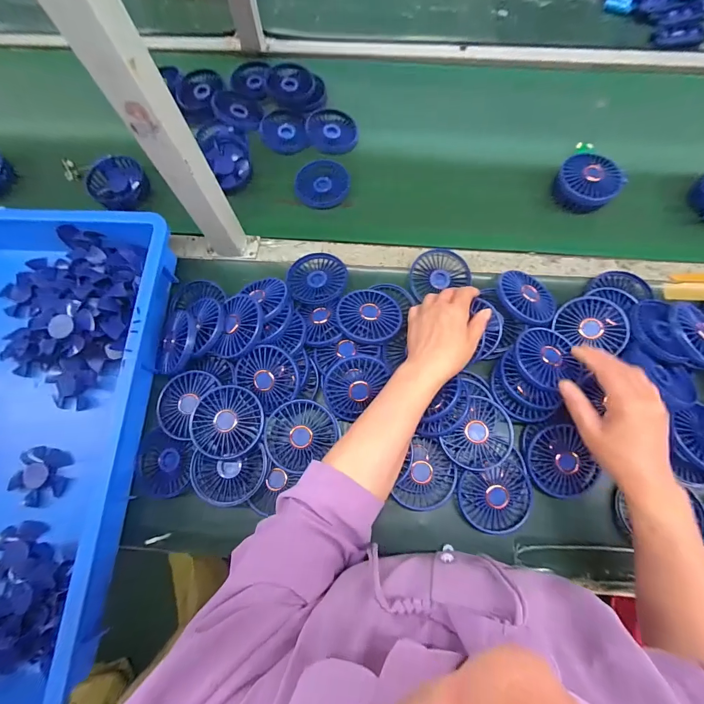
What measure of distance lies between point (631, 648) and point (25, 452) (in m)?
0.642

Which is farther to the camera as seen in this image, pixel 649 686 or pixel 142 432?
pixel 142 432

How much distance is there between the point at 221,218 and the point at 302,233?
0.678 feet

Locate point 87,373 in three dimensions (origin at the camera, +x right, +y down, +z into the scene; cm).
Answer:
(-34.9, 2.8, 47.6)

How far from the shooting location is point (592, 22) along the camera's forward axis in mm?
661

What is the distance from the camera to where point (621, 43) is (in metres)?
0.645

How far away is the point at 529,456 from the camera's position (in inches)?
17.50

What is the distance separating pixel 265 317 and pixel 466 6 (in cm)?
71.9

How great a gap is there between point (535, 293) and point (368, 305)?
225mm

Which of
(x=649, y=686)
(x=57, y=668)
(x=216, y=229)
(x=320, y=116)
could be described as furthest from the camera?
(x=320, y=116)

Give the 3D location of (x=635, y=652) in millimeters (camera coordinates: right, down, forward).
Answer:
(188, 199, 239)

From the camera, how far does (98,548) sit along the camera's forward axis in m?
0.381

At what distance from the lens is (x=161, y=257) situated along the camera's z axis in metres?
0.477

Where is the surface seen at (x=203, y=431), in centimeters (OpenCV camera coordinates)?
(-17.9, 9.5, 43.5)

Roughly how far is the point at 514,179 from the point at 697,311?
0.385 meters

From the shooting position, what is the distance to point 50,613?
1.295ft

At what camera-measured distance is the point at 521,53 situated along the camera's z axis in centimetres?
63.4

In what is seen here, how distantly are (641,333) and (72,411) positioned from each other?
2.432ft

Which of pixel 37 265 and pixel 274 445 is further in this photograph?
pixel 37 265

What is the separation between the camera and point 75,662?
0.353 meters

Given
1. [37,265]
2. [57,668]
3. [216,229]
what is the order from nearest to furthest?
[57,668], [216,229], [37,265]

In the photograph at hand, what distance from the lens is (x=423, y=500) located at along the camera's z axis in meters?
0.438

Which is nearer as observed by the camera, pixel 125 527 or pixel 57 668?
pixel 57 668
